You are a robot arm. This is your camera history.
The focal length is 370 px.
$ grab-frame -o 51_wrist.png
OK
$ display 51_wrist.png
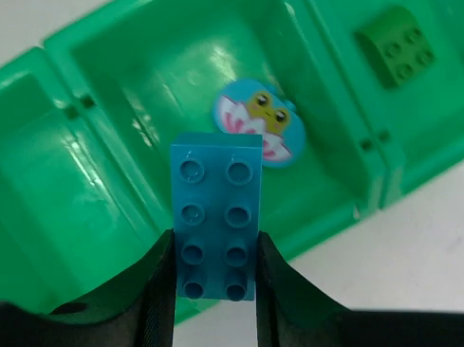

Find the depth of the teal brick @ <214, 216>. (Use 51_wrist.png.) 13.0cm.
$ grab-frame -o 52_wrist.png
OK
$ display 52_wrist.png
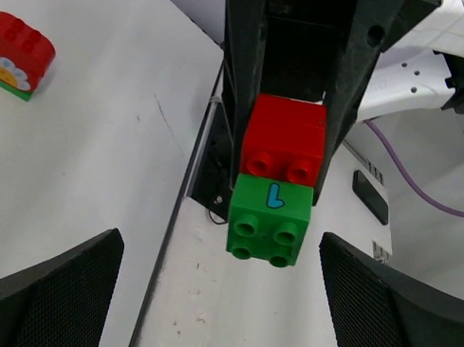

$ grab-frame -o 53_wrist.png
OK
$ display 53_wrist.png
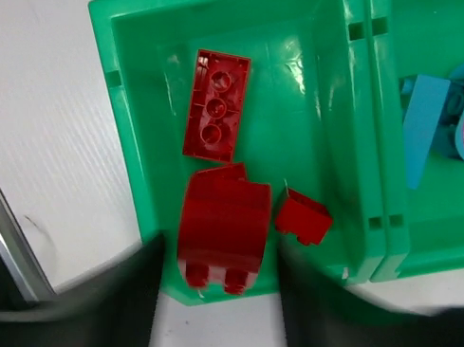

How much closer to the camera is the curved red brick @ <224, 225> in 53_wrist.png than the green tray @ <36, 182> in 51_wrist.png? 11.4cm.
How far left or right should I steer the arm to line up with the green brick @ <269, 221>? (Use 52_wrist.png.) 1.9cm right.
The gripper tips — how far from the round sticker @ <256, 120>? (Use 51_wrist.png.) 10.1cm.
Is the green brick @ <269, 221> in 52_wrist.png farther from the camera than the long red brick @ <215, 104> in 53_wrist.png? No.
